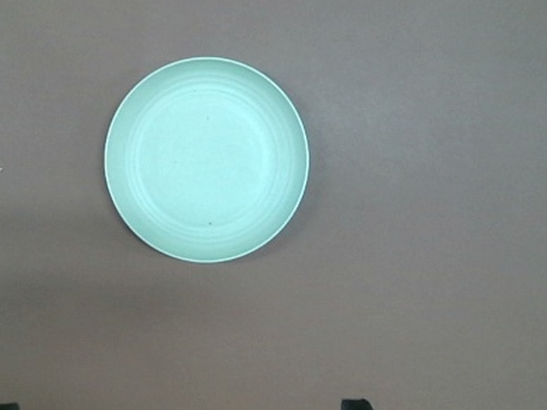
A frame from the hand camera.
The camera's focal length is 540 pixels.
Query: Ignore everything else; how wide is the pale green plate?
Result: 0.23 m
